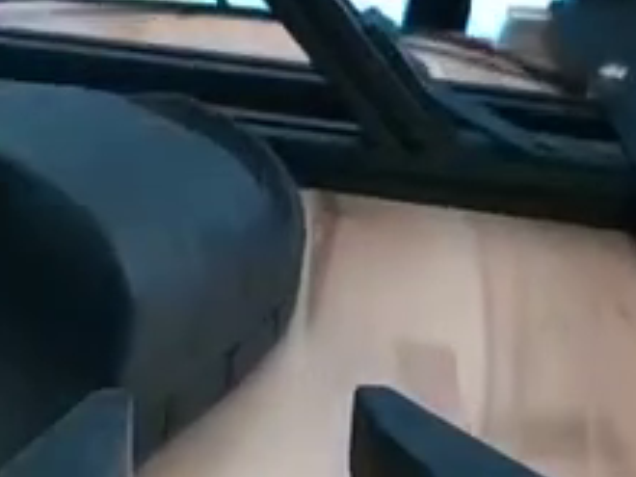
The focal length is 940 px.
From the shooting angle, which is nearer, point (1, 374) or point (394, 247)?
point (1, 374)

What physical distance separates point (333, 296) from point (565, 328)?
7.0 cm

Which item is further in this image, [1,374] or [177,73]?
[177,73]

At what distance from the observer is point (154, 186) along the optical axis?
0.729 ft

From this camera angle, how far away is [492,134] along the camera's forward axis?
0.353 meters

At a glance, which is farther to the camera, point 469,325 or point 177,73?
point 177,73

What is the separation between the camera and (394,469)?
0.092 m

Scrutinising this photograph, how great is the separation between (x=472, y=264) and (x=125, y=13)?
0.229 m

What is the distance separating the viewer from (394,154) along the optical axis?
345mm

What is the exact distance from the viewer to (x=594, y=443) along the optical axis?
259mm

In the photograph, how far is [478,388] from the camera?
270 mm

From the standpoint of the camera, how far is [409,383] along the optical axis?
0.878ft

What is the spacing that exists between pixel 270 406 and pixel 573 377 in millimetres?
90

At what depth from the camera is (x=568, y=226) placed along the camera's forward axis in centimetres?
35.5

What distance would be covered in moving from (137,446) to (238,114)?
17.1 cm

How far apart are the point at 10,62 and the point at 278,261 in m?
0.177

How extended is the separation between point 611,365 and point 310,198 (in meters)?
0.116

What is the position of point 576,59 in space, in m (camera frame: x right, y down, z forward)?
(0.107, -0.076, 0.426)

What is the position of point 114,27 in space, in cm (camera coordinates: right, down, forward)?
(-9.7, -10.0, 43.9)

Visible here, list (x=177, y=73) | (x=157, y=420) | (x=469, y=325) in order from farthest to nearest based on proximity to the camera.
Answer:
(x=177, y=73)
(x=469, y=325)
(x=157, y=420)

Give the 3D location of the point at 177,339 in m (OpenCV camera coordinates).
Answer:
(-0.032, 0.023, 0.212)

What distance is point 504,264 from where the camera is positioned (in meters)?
0.326

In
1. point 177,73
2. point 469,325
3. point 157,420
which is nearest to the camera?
point 157,420
